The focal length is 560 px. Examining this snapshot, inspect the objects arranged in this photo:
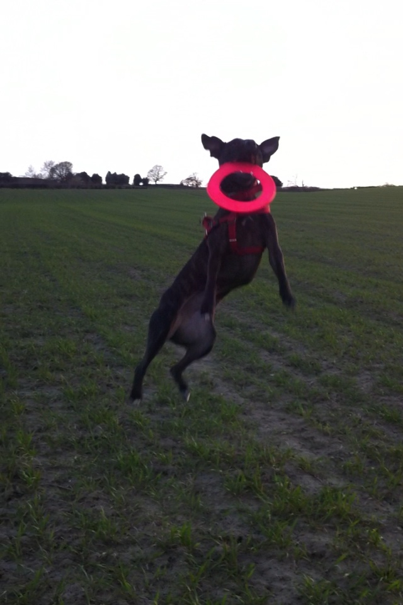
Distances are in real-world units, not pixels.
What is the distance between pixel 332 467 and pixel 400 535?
104 cm

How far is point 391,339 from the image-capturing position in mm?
9641

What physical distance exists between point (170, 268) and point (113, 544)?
44.2ft

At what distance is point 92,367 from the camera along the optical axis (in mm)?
8102

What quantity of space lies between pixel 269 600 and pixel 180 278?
216 centimetres

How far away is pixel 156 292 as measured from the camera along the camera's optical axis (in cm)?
1374

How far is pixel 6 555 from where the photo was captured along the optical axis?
399 centimetres

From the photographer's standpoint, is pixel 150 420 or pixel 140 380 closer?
pixel 140 380

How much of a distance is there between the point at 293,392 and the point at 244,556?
334cm

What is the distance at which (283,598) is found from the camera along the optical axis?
11.8ft

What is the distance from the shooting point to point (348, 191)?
239 feet

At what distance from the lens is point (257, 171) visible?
2.84 meters

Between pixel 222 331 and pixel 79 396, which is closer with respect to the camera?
pixel 79 396

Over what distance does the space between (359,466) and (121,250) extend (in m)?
17.9

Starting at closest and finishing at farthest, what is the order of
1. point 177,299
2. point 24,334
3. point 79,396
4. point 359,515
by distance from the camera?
point 177,299 → point 359,515 → point 79,396 → point 24,334

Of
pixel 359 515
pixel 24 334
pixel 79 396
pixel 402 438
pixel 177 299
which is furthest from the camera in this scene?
pixel 24 334

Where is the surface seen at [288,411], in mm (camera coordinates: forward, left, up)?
(6586, -1027, -1279)

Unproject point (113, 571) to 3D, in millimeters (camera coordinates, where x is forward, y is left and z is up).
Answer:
(3816, 604, -1837)

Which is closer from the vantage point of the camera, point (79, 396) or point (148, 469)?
point (148, 469)

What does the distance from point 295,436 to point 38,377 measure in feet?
12.0

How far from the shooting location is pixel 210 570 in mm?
3861

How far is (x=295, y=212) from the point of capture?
41.8 metres

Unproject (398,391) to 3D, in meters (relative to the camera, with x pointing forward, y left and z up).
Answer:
(7.21, -2.54, -1.15)
